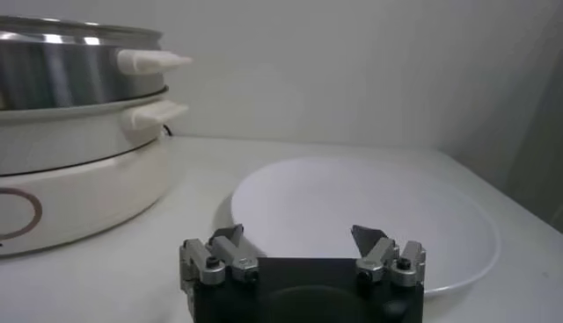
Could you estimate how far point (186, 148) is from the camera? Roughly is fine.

about 627 millimeters

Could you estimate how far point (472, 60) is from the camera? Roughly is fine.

about 609 millimeters

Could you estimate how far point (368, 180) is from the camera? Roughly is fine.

about 480 millimeters

